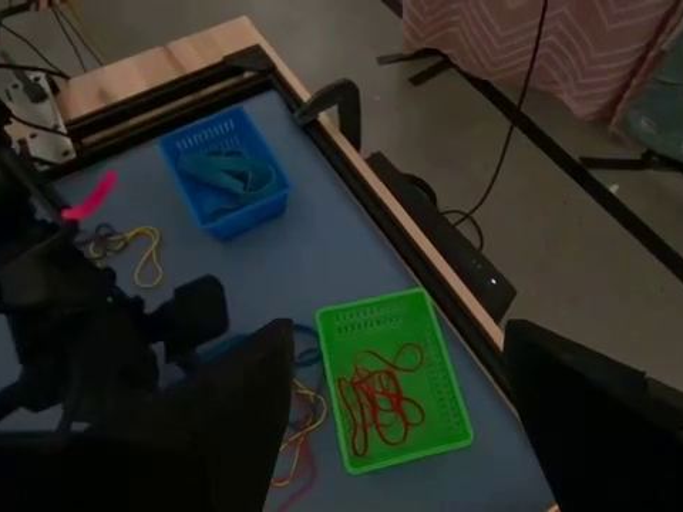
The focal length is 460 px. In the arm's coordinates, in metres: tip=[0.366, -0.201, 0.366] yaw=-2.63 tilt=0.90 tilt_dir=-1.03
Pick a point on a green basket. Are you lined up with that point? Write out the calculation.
Green basket: at (390, 320)
Where the gripper would land if lowered straight down: (385, 481)
Offset right in the image: about 0.009 m
Offset up in the image: about 0.152 m
Image right, in the arm's axes = (cos(yaw), sin(yaw)) = (cos(-2.63), sin(-2.63)) = (-0.872, -0.490)
Image up, in the arm's axes = (-sin(yaw), cos(yaw)) = (0.490, -0.872)
Move = offset right * image right + offset up * image up = 0.009 * (-0.872, -0.490) + 0.152 * (0.490, -0.872) = (0.067, -0.137) m
New position = tip + move = (0.366, -0.201) + (0.067, -0.137) = (0.433, -0.338) m
Distance to move = sqrt(0.067^2 + (-0.137)^2) = 0.153 m
Lined up (within 0.02 m)? 0.153 >= 0.02, so no
